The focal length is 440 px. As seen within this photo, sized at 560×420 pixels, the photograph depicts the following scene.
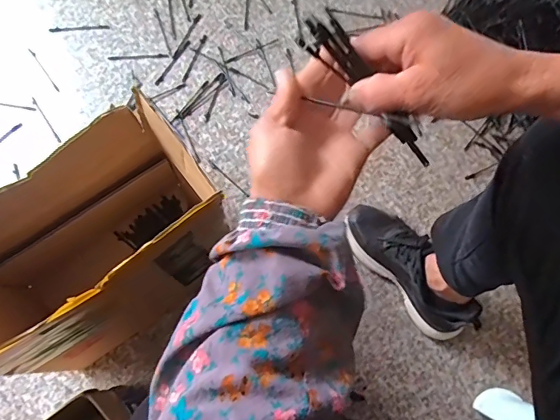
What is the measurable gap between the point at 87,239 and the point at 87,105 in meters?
0.271

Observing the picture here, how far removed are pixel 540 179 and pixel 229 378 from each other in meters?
0.278

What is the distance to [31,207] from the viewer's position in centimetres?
53.4

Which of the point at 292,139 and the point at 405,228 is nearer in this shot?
the point at 292,139

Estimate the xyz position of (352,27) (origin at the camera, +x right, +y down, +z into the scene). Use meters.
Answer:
(0.146, -0.368, 0.896)

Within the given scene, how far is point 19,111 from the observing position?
2.719ft

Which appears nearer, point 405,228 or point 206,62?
point 405,228

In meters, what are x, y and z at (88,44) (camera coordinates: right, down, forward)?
(-0.380, -0.330, 0.882)

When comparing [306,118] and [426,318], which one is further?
[426,318]

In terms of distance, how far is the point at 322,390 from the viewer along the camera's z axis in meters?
0.254

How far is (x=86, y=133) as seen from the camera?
538 mm

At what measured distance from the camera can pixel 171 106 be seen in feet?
2.743

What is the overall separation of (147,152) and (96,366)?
35.6 cm

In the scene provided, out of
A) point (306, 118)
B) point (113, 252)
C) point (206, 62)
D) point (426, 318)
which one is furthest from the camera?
point (206, 62)

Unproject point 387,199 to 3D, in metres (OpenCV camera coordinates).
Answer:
(0.191, -0.018, 0.790)

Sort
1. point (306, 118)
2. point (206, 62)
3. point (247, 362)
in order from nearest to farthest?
1. point (247, 362)
2. point (306, 118)
3. point (206, 62)

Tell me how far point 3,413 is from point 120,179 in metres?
0.409

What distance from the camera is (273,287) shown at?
263mm

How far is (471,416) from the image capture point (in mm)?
678

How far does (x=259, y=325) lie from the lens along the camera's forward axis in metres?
0.259

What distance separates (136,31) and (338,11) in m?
0.414

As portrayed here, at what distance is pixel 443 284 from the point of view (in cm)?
62.6

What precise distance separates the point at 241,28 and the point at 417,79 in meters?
0.703
